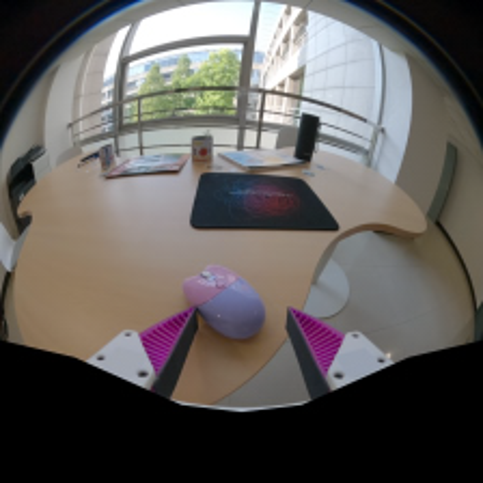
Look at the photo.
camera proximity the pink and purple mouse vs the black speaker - The pink and purple mouse.
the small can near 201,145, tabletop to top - 8.2 centimeters.
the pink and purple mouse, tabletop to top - 4.0 centimeters.
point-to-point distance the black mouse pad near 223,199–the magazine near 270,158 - 35.1 centimeters.
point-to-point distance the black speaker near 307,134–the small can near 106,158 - 82.4 centimeters.
